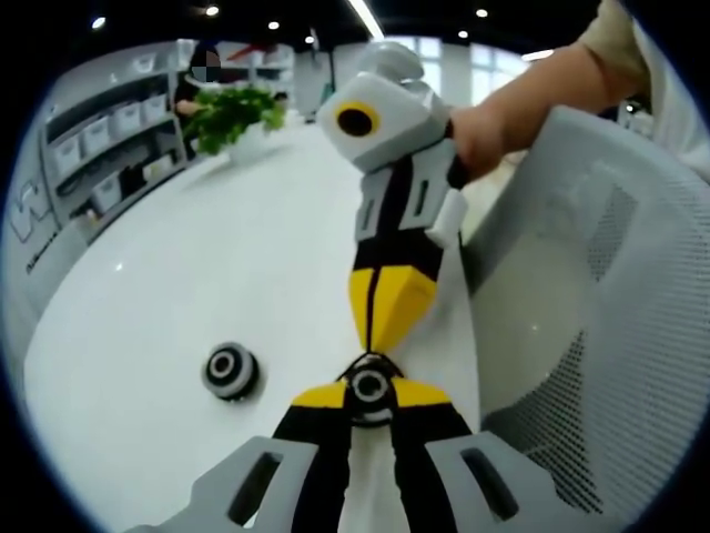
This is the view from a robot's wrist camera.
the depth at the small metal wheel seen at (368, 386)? 0.119 meters
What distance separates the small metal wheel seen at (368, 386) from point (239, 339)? 0.117 meters
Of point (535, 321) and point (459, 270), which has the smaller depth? Point (535, 321)
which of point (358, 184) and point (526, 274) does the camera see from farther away Point (358, 184)
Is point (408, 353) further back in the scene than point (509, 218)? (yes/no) No
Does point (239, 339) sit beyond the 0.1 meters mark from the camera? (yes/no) Yes
